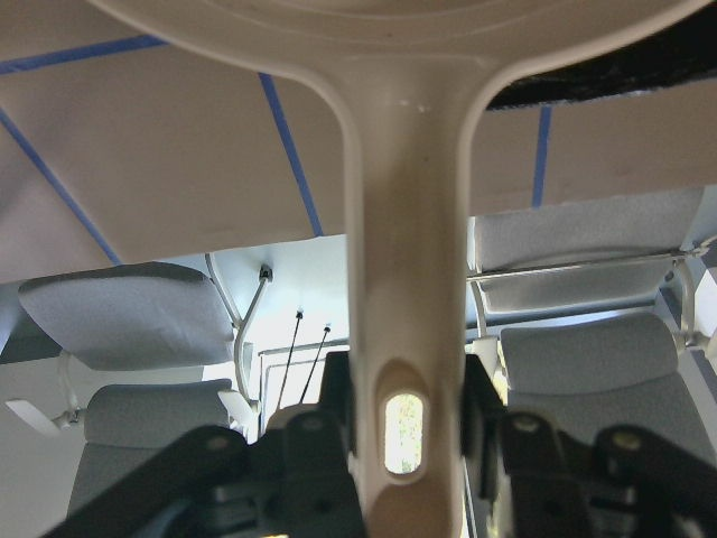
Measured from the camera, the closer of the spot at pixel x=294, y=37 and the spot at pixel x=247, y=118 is the spot at pixel x=294, y=37.
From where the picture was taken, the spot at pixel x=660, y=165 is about 518 mm away.
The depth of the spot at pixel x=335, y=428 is 107 mm.
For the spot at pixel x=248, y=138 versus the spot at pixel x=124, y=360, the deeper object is the spot at pixel x=124, y=360.
